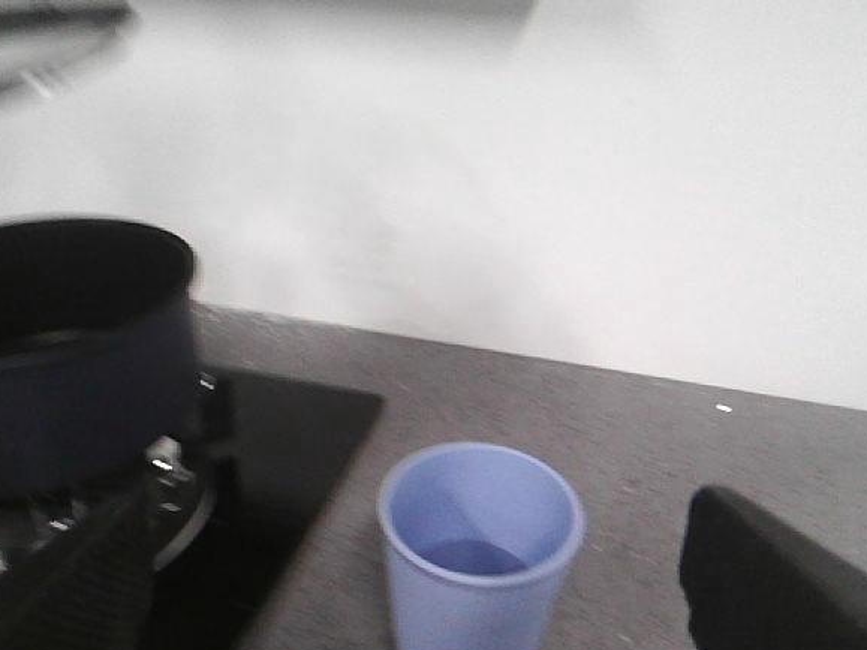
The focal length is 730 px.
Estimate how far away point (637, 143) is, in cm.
51.7
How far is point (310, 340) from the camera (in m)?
0.609
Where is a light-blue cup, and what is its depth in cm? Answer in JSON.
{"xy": [482, 523], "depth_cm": 34.5}
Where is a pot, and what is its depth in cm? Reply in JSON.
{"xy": [69, 367], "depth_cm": 29.8}
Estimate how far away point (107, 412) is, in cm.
32.1
